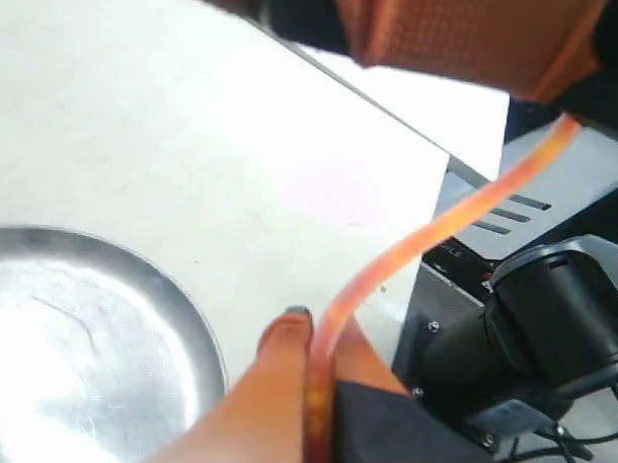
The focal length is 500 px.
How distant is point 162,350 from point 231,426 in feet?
0.92

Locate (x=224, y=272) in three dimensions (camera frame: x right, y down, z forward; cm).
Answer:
(-6.6, 3.1, 39.0)

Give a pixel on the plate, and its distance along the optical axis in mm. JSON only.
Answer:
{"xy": [83, 355], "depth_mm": 311}

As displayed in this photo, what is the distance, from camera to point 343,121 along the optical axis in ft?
1.89

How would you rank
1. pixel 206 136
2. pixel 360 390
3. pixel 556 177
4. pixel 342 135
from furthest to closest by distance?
1. pixel 556 177
2. pixel 342 135
3. pixel 206 136
4. pixel 360 390

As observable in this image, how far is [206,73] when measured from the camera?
1.681 ft

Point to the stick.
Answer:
(416, 243)

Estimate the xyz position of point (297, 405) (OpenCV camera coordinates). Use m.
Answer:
(-0.002, 0.026, 0.077)

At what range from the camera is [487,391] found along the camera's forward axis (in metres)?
0.36

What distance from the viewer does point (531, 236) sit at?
1365 mm

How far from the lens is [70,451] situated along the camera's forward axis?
0.915 ft

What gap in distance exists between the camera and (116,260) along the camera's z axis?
1.099 ft

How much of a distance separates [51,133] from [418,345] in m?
0.34

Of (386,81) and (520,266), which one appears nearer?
(520,266)

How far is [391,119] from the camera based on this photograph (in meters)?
0.63

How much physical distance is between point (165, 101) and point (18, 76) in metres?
0.12

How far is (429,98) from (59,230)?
0.53m

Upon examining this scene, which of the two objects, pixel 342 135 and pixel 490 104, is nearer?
pixel 342 135

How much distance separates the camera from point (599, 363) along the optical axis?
12.02 inches
